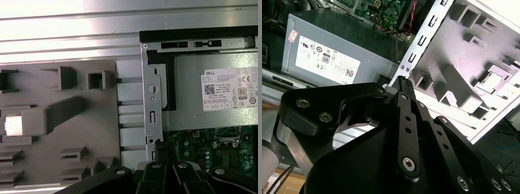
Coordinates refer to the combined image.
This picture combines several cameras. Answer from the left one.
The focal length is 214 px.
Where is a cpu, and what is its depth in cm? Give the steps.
Position in the image: (14, 124)
Endpoints: (13, 115), (13, 135)
Size in the image = 135 - 115 = 20 px
Real size ≈ 3.4 cm
Distance = focal length · real size / size in the image = 214 · 3.4 / 20 = 36.4 cm
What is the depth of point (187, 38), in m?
0.21
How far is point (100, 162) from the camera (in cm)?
35.8
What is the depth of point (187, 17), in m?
0.38
